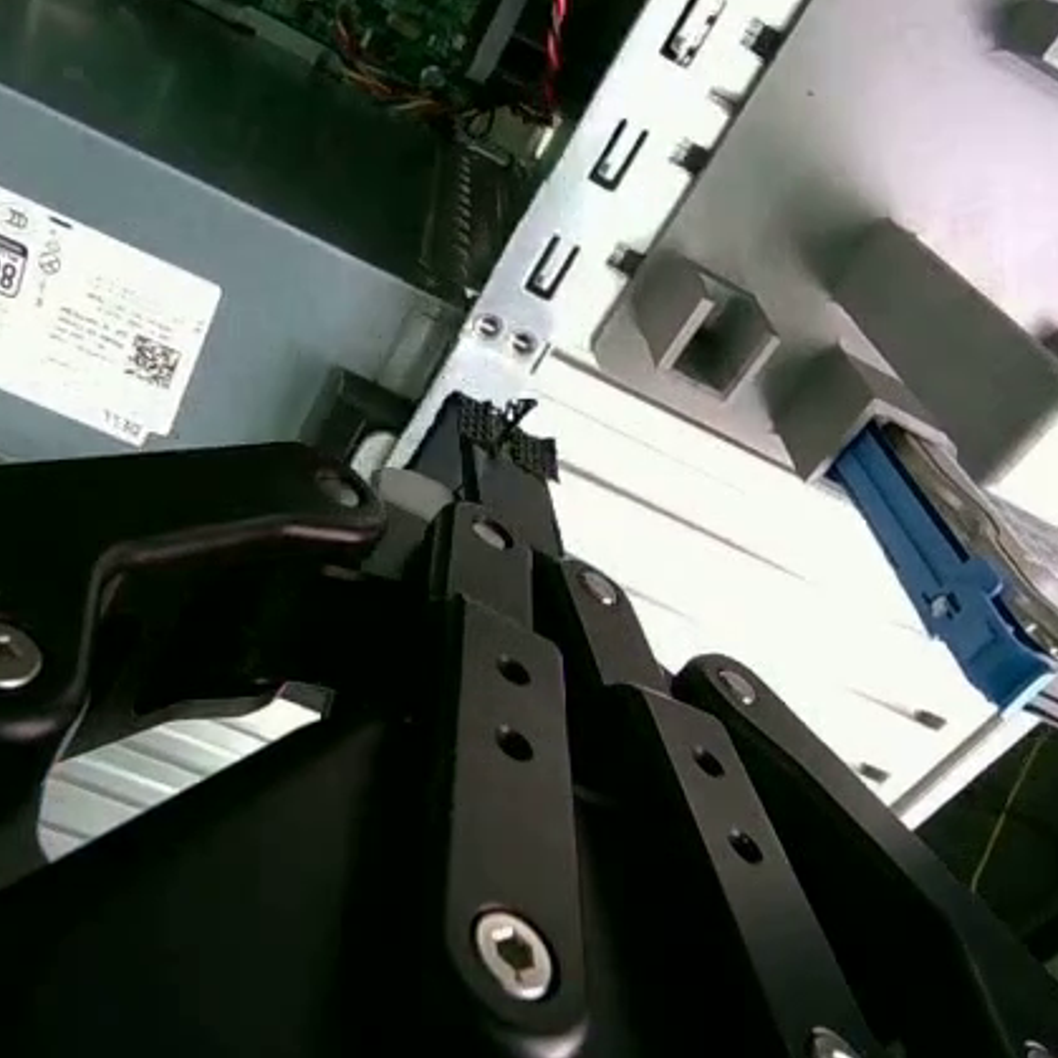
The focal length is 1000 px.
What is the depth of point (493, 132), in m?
0.31
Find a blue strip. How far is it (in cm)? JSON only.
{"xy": [953, 584], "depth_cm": 27.1}
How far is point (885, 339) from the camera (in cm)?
30.7
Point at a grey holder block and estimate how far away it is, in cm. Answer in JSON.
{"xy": [1046, 29], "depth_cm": 28.6}
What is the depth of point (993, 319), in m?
0.26
